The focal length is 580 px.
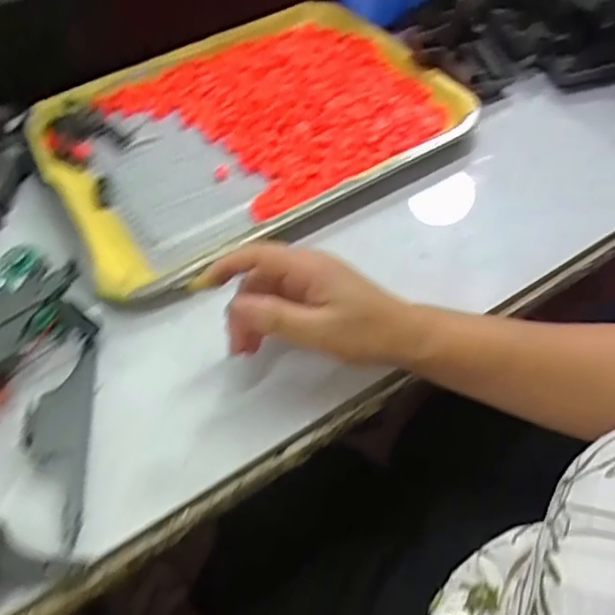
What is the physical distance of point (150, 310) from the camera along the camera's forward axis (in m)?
0.404

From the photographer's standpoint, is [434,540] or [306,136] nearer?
[306,136]

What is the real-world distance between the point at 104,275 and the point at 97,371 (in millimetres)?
77

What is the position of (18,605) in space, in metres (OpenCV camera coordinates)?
(-0.155, 0.160, 0.314)

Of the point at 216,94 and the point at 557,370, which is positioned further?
the point at 216,94

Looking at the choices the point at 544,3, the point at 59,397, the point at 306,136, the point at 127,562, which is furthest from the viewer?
the point at 544,3

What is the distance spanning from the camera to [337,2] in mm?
598

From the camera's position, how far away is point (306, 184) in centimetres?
46.4

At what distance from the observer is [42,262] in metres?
0.444

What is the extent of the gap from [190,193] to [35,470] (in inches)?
9.49

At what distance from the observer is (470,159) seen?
1.639 feet

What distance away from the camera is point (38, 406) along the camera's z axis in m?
0.361

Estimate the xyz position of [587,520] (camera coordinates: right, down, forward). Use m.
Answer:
(0.100, 0.076, 0.207)

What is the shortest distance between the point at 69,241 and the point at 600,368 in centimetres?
38.5

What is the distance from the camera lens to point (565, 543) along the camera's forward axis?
0.206m

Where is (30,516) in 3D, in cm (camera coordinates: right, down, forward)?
(-16.0, 12.1, 33.9)

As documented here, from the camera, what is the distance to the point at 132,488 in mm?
357

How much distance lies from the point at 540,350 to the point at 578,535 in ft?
0.552

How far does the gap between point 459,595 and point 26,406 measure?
27.5 cm

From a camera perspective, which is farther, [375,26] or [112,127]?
[375,26]

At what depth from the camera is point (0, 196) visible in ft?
1.554

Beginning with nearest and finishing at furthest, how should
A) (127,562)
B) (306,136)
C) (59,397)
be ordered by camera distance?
(127,562), (59,397), (306,136)

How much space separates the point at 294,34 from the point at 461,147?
224mm
